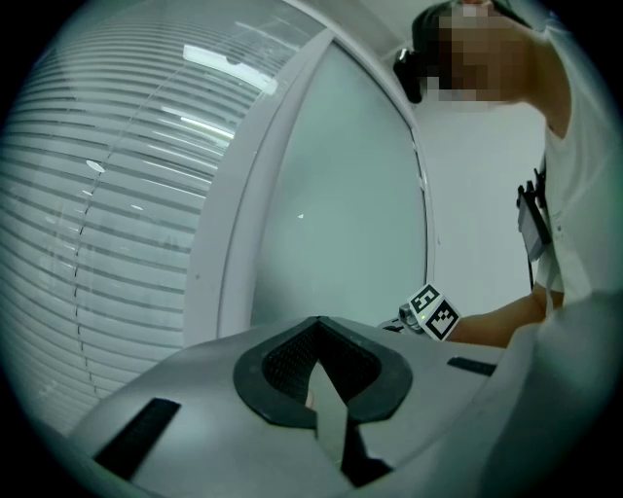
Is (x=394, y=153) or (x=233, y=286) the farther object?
(x=394, y=153)

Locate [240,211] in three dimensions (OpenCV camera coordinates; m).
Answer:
(-0.087, -0.043, 0.168)

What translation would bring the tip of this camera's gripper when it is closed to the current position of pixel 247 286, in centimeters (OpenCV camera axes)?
(-8.8, -0.4, 6.1)

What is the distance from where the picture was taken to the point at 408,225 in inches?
25.77

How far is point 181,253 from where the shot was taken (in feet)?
0.460

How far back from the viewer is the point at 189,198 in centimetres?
14.5

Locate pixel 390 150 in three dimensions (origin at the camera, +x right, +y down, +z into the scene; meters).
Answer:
(0.394, -0.485, 0.610)

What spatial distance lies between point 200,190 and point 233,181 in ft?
0.145

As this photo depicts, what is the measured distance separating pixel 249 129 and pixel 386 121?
2.989 ft

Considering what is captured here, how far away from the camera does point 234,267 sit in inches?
6.33

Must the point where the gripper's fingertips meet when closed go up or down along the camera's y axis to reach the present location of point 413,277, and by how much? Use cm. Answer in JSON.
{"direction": "down", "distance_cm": 10.9}

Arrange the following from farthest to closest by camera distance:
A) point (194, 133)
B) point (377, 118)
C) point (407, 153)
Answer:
point (407, 153) → point (377, 118) → point (194, 133)

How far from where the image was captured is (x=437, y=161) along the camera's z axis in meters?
0.965

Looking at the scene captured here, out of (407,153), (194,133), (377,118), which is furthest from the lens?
(407,153)

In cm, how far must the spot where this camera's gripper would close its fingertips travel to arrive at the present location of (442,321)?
21.9

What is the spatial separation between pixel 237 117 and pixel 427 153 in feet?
5.235

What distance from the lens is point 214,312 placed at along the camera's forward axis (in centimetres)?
14.4

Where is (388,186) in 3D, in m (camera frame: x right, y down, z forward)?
(0.317, -0.251, 0.545)

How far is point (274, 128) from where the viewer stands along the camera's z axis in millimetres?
196

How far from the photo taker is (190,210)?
146mm

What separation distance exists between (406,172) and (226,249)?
95.2cm

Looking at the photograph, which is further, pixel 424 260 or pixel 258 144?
pixel 424 260

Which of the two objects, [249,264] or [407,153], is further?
[407,153]

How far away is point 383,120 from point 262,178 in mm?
875

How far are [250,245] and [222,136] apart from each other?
165 mm

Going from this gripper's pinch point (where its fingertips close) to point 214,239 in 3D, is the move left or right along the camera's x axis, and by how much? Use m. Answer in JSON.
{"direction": "left", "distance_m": 0.119}

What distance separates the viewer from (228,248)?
15.8 cm
